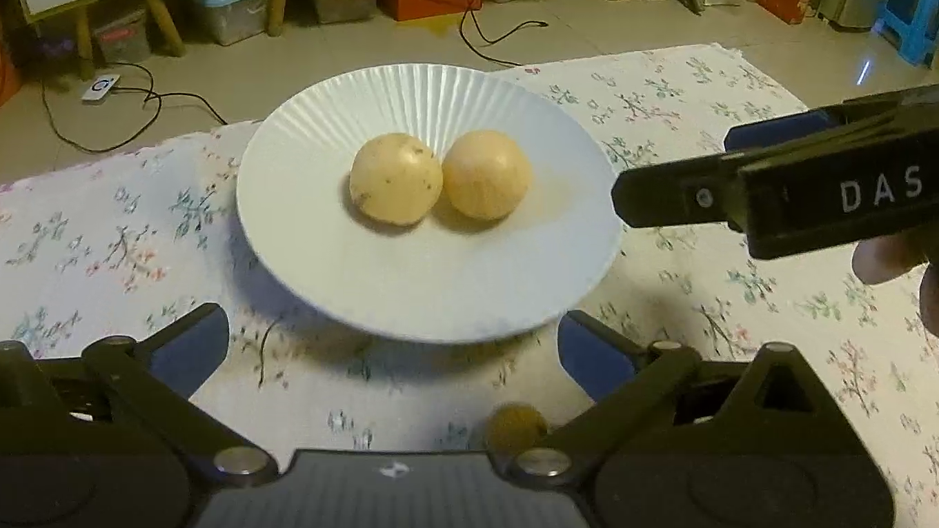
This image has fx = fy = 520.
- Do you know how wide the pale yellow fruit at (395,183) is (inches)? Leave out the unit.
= 2.0
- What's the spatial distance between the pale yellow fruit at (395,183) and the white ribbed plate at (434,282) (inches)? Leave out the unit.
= 2.2
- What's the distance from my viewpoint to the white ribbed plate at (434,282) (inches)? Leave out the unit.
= 10.2
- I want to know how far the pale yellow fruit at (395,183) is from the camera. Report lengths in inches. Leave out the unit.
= 10.7
